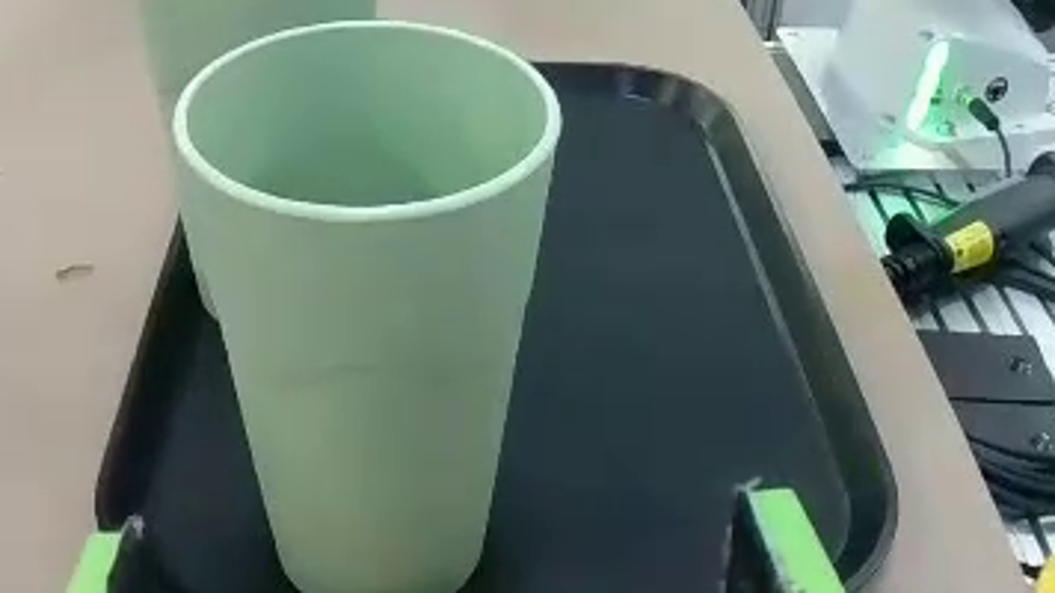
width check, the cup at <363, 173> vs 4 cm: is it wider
yes

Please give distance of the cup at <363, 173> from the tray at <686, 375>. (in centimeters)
16.3 cm

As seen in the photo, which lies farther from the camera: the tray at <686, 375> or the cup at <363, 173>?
the tray

